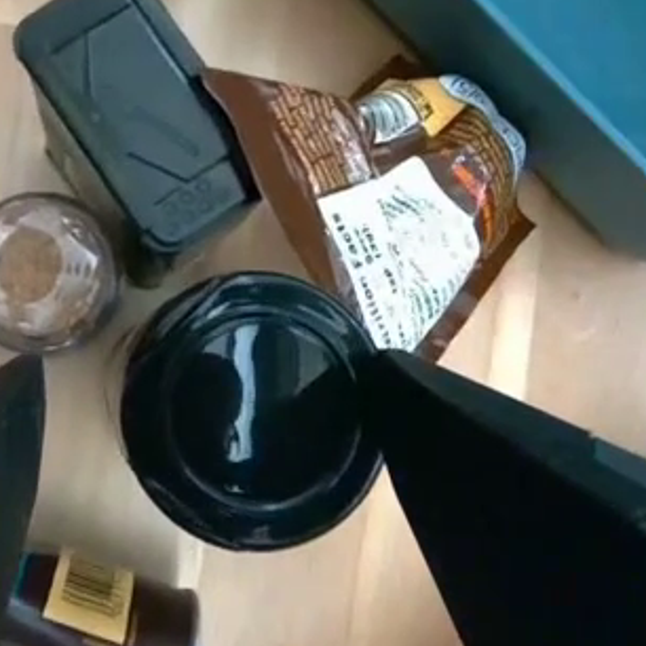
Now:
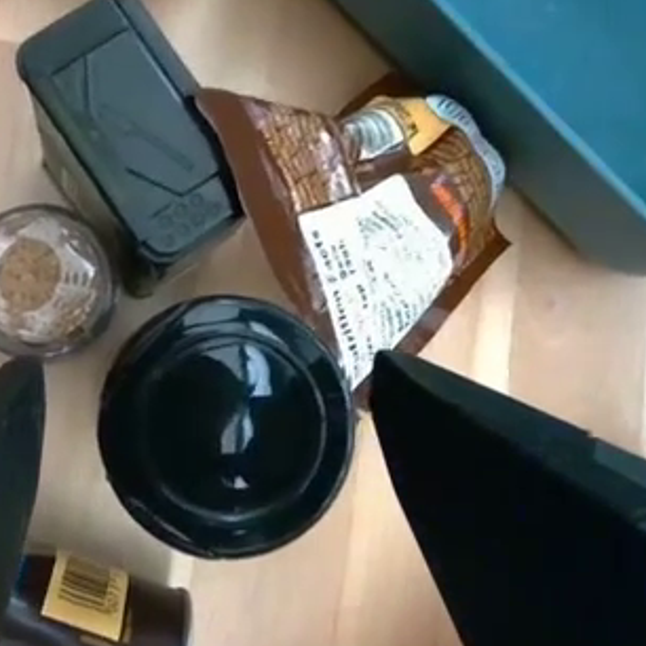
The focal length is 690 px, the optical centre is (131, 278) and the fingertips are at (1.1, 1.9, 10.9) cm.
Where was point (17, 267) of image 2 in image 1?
[17, 257]
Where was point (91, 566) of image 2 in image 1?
[95, 567]
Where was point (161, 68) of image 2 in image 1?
[165, 47]
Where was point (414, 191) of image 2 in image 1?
[434, 172]
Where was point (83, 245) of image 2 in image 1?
[85, 234]
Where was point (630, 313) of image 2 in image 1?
out of view
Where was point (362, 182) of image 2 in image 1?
[379, 165]
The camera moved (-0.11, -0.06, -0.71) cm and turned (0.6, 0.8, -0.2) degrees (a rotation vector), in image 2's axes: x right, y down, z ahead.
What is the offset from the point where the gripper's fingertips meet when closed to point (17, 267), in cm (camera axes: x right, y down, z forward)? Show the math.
Same point in image 1: (17, 257)
Lens distortion: small
Corrected for the turn = (17, 257) rotated by (-0.6, -0.8, 0.2) degrees = (7, 264)
Shift in x = 7 - 17 = -10 px
Pixels from centre = 7 - 131 = -124 px
Depth = (focal length * move right - pixels from centre * move ahead) / shift = (690 * (-0.11) - (-124) * (-0.71)) / (-10) = (-75.9 - 88.04) / (-10) = -163.94 / (-10) = 16.4 cm
Right of the camera = (x - centre x) * depth / focal length = (17 - 131) * 16.4 / 690 = -2.7 cm
Down from the camera = (y - centre y) * depth / focal length = (267 - 278) * 16.4 / 690 = -0.3 cm
Offset = (right, down, depth) - fingertips = (-2.7, -0.3, 16.4) - (1.1, 1.9, 10.9) = (-3.8, -2.2, 5.5) cm
Is that point where the fingertips would close? no
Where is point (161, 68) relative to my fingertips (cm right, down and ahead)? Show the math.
Same point in image 1: (165, 47)
Lens distortion: small
Corrected for the turn = (165, 47) rotated by (-0.6, -0.8, 0.2) degrees = (156, 55)
Shift in y = 55 - 68 = -13 px
Pixels from centre = 55 - 278 = -223 px
Depth = (focal length * move down - pixels from centre * move ahead) / shift = (690 * (-0.06) - (-223) * (-0.71)) / (-13) = (-41.4 - 158.33) / (-13) = -199.73 / (-13) = 15.4 cm
Right of the camera = (x - centre x) * depth / focal length = (161 - 131) * 15.4 / 690 = 0.7 cm
Down from the camera = (y - centre y) * depth / focal length = (68 - 278) * 15.4 / 690 = -4.7 cm
Offset = (right, down, depth) - fingertips = (0.7, -4.7, 15.4) - (1.1, 1.9, 10.9) = (-0.4, -6.6, 4.5) cm
Is that point where the fingertips would close? no
